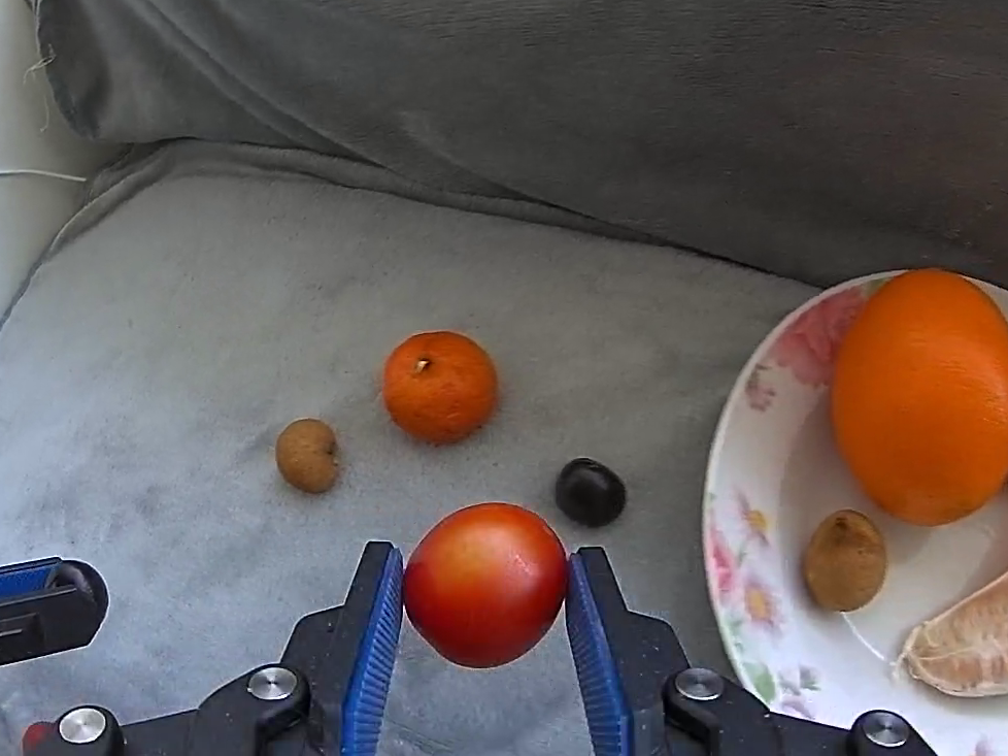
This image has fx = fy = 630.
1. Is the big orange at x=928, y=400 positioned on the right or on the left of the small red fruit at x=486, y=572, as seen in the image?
right
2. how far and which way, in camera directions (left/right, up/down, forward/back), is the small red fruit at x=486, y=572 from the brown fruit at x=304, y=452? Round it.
7 cm to the right, 1 cm down, 12 cm back
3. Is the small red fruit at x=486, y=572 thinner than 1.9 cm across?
no
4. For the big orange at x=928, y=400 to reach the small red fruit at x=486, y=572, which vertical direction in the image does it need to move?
down
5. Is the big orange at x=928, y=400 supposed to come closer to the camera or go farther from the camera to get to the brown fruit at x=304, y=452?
farther
